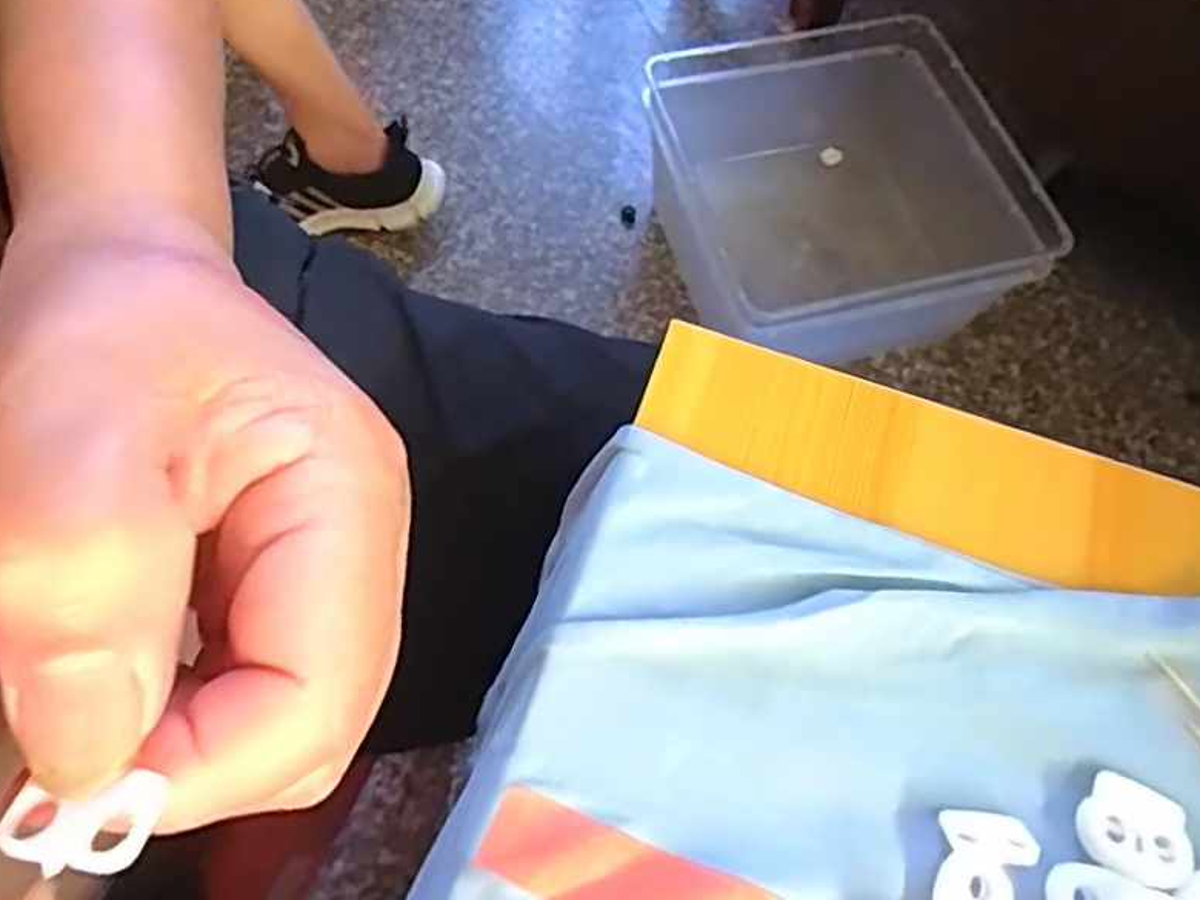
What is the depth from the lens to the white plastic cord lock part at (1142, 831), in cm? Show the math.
Edges: (1077, 809), (1195, 868)
True size parallel to the image plane ≈ 2.8 cm
Size in pixels = √((1195 - 1077)² + (868 - 809)²) = 132 px
Focal length ≈ 880 px
Depth = focal length × true size / size in pixels = 880 × 2.8 / 132 = 18.7 cm
